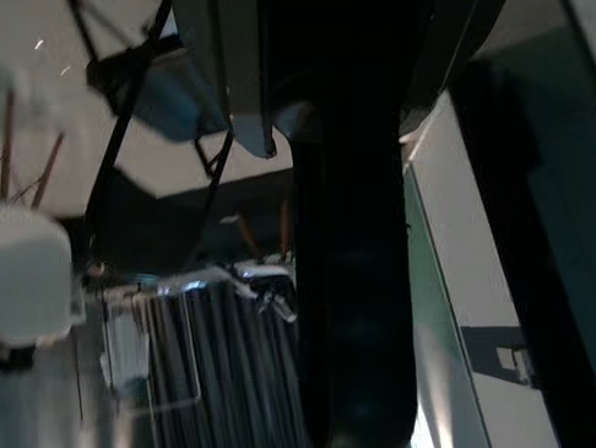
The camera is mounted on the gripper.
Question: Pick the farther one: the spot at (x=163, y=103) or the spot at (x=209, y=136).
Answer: The spot at (x=209, y=136)

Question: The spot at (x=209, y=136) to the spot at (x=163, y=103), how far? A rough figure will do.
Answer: 206 millimeters

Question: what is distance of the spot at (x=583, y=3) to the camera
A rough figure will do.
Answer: 1055 millimeters

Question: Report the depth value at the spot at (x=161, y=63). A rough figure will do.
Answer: 842 millimeters

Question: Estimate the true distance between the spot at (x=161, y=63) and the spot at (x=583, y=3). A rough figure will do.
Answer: 899 millimeters

